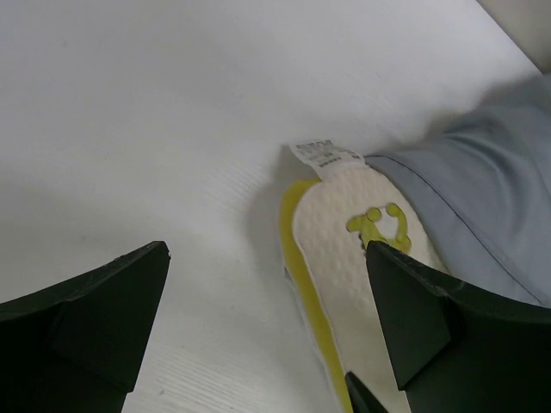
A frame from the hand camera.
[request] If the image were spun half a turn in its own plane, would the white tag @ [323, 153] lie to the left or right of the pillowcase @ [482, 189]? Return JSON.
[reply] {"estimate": "right"}
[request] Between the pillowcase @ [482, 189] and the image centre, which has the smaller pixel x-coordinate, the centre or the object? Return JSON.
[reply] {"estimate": "the centre"}
